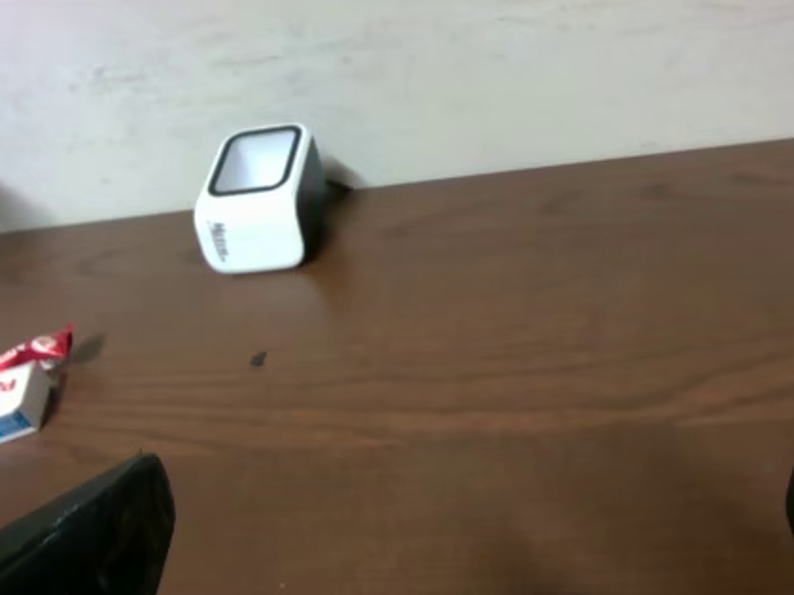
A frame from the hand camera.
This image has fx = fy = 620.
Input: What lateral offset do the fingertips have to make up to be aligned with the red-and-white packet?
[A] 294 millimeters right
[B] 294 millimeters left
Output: B
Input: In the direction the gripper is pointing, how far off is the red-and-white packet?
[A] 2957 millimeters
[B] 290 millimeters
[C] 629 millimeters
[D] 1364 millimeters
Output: B
